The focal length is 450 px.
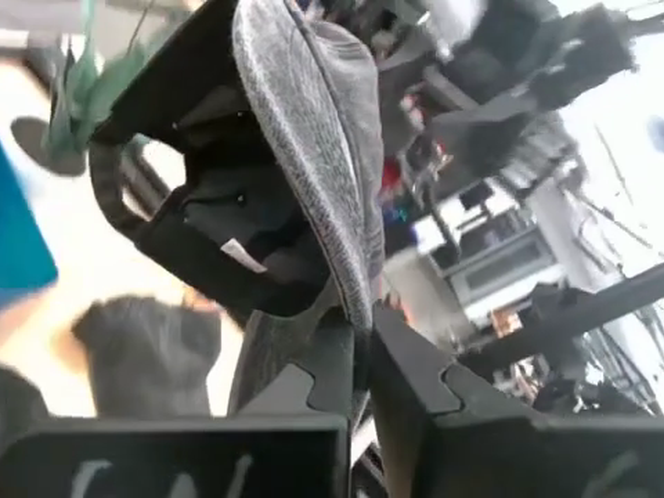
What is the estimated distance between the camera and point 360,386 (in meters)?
0.097

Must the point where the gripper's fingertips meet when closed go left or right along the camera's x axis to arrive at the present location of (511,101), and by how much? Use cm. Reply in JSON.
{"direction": "right", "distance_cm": 11.6}

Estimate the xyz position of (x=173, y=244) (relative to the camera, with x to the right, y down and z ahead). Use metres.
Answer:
(-0.060, -0.002, 0.168)

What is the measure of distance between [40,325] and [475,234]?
428.8 cm

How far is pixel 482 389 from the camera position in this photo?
0.218ft

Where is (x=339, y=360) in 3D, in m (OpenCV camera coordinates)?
(0.001, 0.019, 0.076)

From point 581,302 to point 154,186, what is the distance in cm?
65.8

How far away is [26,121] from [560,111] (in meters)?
0.484

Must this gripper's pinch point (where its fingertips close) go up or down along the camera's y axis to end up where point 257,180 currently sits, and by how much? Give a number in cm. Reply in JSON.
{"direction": "up", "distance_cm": 4.6}

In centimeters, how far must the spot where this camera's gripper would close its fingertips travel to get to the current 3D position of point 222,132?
9.8

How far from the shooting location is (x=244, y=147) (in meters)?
0.168

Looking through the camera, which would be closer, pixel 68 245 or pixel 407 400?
pixel 407 400

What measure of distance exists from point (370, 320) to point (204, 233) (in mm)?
93

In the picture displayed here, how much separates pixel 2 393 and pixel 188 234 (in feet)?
0.790

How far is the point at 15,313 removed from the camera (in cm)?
40.3

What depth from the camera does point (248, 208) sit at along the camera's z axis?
0.168 meters

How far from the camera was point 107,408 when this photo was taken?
42.4 centimetres

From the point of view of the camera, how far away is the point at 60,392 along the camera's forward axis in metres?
0.399

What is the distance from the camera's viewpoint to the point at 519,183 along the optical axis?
0.325 metres

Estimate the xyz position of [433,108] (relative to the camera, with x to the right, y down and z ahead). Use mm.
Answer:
(80, -111, 358)

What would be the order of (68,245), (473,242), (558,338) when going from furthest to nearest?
(473,242) → (558,338) → (68,245)

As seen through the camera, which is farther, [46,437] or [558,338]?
[558,338]

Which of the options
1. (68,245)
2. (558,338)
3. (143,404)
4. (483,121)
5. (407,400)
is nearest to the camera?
(407,400)

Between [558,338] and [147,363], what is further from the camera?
[558,338]

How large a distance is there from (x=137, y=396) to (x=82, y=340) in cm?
8.2

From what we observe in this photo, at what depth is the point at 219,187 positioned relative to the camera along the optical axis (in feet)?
0.560

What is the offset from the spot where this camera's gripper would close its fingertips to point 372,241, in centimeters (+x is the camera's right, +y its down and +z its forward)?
(0.3, -2.2, 0.3)
